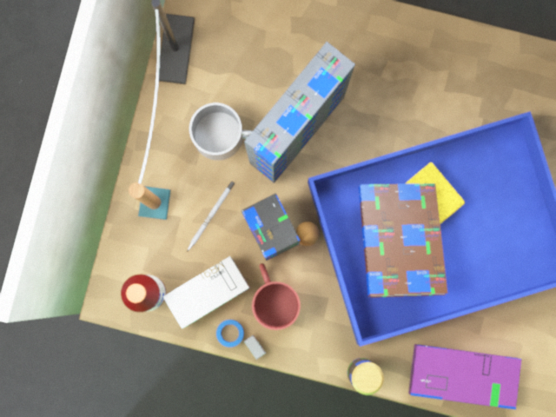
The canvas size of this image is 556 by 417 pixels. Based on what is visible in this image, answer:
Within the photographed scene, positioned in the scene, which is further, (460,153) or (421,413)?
(421,413)

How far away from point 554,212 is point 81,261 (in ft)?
2.913

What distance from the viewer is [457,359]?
1.924m

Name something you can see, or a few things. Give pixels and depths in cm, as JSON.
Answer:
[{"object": "pen", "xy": [211, 215], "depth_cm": 197.4}]

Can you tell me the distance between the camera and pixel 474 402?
191.8 cm

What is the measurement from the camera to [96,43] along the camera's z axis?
178.8 cm

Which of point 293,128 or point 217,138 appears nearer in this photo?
point 293,128

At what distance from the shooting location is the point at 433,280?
73.81 inches

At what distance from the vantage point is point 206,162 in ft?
6.528

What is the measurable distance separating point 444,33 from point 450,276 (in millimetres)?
438

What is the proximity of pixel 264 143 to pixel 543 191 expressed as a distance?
0.568 meters

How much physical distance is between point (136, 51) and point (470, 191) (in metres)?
0.696

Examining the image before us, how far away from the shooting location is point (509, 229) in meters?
1.977

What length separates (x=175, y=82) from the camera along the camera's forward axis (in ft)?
6.519

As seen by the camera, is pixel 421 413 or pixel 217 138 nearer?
pixel 217 138

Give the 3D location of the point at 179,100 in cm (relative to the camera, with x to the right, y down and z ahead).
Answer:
(-17.7, -19.4, 199.8)

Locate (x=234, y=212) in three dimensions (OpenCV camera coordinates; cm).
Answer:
(-7.7, 0.7, 198.3)

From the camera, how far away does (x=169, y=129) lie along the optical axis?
1994 millimetres
